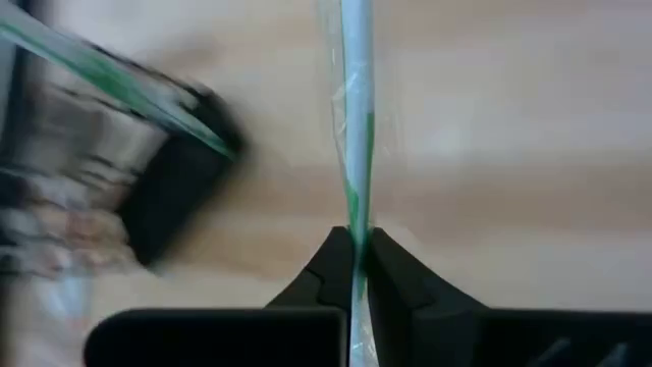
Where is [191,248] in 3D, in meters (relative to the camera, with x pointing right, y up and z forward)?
(-0.113, -0.053, 0.276)

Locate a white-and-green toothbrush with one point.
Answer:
[355,121]

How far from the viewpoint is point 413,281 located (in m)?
0.069

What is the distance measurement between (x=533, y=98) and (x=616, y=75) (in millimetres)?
33

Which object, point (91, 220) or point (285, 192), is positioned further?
point (91, 220)

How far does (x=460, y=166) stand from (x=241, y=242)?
0.162m

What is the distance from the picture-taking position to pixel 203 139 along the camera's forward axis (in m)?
0.256

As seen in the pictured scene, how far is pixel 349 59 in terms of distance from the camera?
0.217 meters

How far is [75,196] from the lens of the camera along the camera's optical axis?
37.5cm

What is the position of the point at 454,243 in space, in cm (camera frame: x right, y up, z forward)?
(6.9, -3.1, 17.6)

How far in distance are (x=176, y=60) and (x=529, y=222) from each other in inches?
12.24

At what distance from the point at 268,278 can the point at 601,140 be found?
206 mm

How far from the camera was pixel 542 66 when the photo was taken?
164 mm

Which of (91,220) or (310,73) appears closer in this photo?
(310,73)

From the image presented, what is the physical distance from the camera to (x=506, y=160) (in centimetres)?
16.8

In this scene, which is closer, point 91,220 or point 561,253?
point 561,253

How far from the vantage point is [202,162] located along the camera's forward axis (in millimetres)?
274

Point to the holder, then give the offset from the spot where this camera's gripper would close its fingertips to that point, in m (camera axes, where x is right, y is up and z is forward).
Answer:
(167,194), offset (-0.151, 0.010, 0.184)

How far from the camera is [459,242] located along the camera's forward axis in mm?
175
